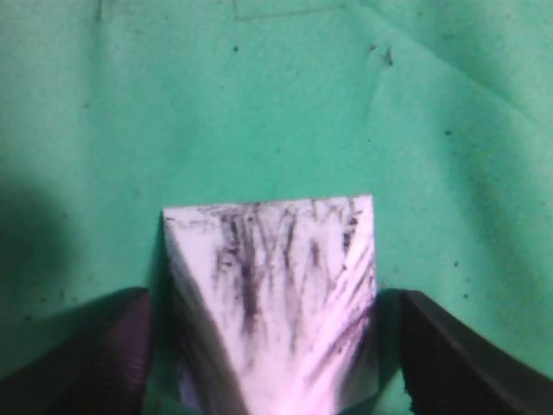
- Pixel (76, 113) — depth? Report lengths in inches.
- around 4.6 in
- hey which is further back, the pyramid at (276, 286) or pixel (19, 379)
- the pyramid at (276, 286)
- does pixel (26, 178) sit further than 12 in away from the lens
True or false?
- false
